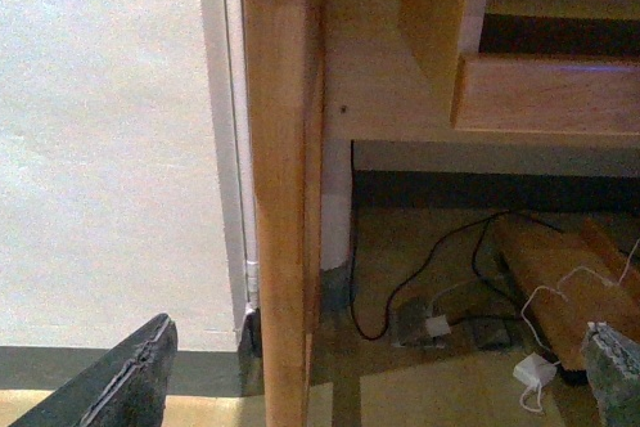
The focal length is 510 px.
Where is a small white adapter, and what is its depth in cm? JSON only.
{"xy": [532, 371], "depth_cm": 96.6}
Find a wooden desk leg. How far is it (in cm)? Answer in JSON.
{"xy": [284, 32], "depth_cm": 31.6}
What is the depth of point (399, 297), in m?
1.180
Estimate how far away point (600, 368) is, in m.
0.096
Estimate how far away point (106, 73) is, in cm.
62.8
